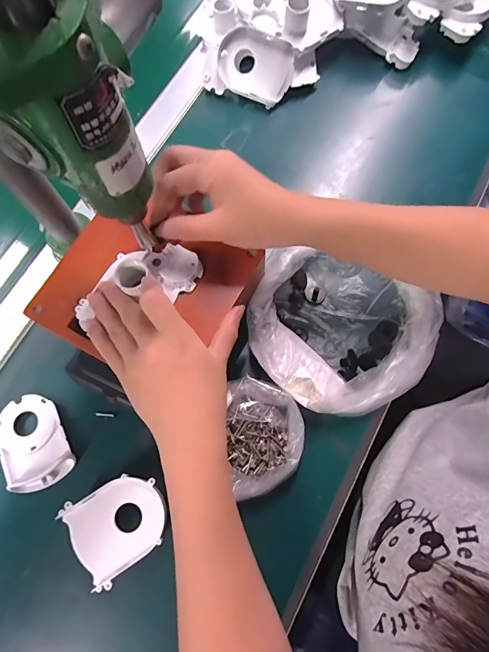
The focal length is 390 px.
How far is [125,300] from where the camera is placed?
0.31 meters

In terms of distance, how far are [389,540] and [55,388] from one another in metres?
0.32

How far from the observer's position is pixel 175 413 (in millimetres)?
275

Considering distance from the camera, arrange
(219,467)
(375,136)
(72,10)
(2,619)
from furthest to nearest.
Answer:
1. (375,136)
2. (2,619)
3. (219,467)
4. (72,10)

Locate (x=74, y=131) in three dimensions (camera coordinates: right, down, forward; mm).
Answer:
(-75, -85, 180)

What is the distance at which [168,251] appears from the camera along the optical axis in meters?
0.34

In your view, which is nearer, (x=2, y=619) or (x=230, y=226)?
(x=230, y=226)

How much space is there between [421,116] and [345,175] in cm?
12.3

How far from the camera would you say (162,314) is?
0.28 metres

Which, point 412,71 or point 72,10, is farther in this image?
point 412,71

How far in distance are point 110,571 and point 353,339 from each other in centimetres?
29.5

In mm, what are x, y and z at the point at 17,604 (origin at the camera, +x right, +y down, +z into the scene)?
(-192, 238, 327)

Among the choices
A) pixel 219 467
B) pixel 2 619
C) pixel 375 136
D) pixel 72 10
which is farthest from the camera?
pixel 375 136

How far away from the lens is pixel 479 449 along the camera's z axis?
27.4 centimetres

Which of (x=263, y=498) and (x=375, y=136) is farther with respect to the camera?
(x=375, y=136)

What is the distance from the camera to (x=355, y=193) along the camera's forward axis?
0.44 meters

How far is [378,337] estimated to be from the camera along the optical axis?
38.0cm

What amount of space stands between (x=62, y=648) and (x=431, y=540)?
1.008 ft

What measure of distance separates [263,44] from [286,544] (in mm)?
519

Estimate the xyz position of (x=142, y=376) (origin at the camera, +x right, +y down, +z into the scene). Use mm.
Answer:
(-71, 36, 276)

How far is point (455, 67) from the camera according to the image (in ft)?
1.58

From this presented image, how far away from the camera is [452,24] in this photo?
1.524 ft

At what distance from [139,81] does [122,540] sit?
41.56 inches
